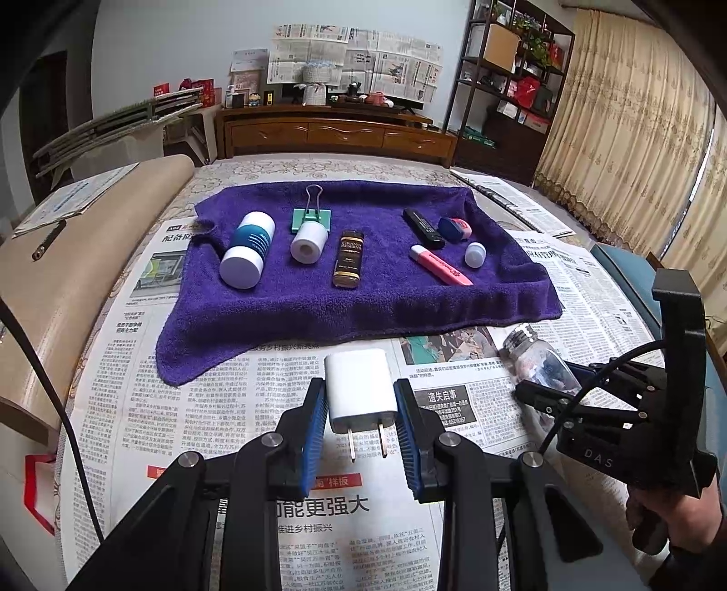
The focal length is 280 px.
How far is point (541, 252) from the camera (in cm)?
36.0
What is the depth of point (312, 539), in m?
0.11
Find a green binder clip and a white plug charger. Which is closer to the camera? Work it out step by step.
Green binder clip: at (299, 212), depth ≈ 28.1 cm
White plug charger: at (359, 388), depth ≈ 10.4 cm
Compare the depths: 10.4 < 28.1
Closer to the camera: white plug charger
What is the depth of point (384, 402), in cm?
10.1
